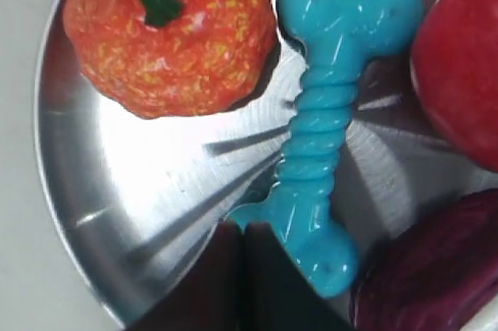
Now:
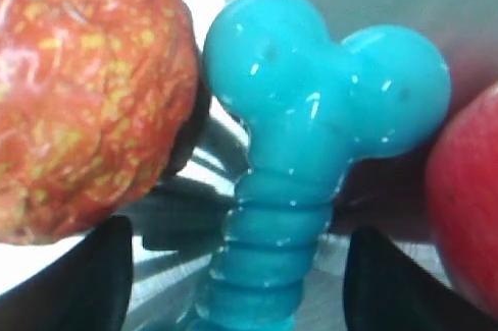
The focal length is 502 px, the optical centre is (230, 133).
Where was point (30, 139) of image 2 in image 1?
[203, 49]
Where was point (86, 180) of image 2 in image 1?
[226, 73]
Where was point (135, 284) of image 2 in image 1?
[240, 160]
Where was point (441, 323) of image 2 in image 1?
on the gripper
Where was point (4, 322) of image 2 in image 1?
on the gripper
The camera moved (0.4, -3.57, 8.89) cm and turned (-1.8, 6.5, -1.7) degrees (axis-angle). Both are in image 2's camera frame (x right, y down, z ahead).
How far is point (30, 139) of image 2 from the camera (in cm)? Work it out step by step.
Match in image 1: (203, 49)
Lens distortion: small
Without the rotation = (203, 49) rotated by (1.8, -6.5, 1.7) degrees = (148, 30)
Parallax in x = 148 - 30 = 118 px
Pixels from centre = 148 - 230 = -82 px
Depth = (focal length * move right - pixels from centre * move ahead) / parallax = (502 * 0.4 - (-82) * 8.89) / 118 = (200.8 - (-728.98)) / 118 = 929.78 / 118 = 7.9 cm
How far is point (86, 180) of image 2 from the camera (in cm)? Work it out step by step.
Match in image 1: (226, 73)
Lens distortion: small
Without the rotation = (226, 73) rotated by (1.8, -6.5, 1.7) degrees = (171, 55)
Parallax in y = 55 - 180 = -125 px
Pixels from centre = 55 - 133 = -78 px
Depth = (focal length * move down - pixels from centre * move ahead) / parallax = (502 * (-3.57) - (-78) * 8.89) / (-125) = (-1792.14 - (-693.42)) / (-125) = -1098.72 / (-125) = 8.8 cm
